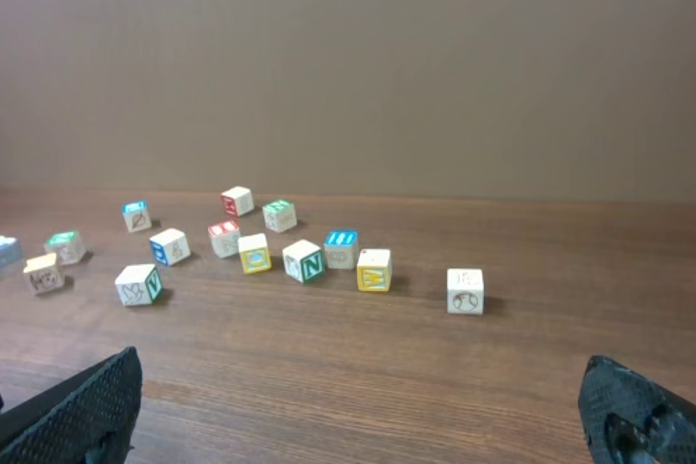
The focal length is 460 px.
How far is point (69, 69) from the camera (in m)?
0.704
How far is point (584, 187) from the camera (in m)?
0.585
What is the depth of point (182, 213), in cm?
66.0
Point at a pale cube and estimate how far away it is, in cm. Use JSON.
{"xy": [464, 279], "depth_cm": 39.8}
